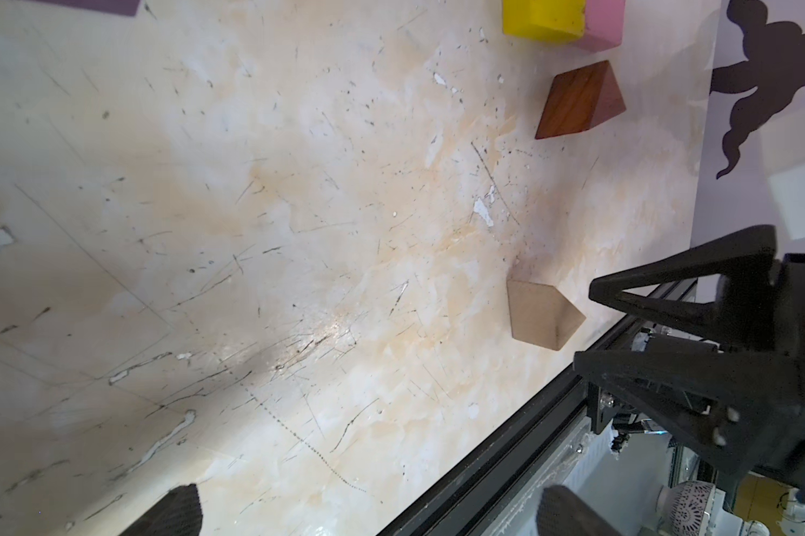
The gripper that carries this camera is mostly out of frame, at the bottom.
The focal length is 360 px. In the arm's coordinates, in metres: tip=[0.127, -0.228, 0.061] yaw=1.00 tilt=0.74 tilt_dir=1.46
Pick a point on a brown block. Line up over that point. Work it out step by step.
Brown block: pixel (585, 99)
Going straight down, the gripper lands at: (275, 430)
Offset right in the picture: about 0.178 m
Offset up in the picture: about 0.137 m
Picture right, in the arm's axes = (cos(yaw), sin(yaw)) = (cos(1.00), sin(1.00)) = (0.540, 0.841)
Picture up, in the arm's axes = (-sin(yaw), cos(yaw)) = (-0.841, 0.540)
Move = offset right * picture right + offset up * picture up = 0.178 * (0.540, 0.841) + 0.137 * (-0.841, 0.540) = (-0.019, 0.224) m
Goal = tip + move = (0.127, -0.228) + (-0.019, 0.224) = (0.108, -0.004) m
Distance to move = sqrt((-0.019)^2 + 0.224^2) = 0.225 m
Lined up to begin with (within 0.02 m)? 0.225 >= 0.02, so no
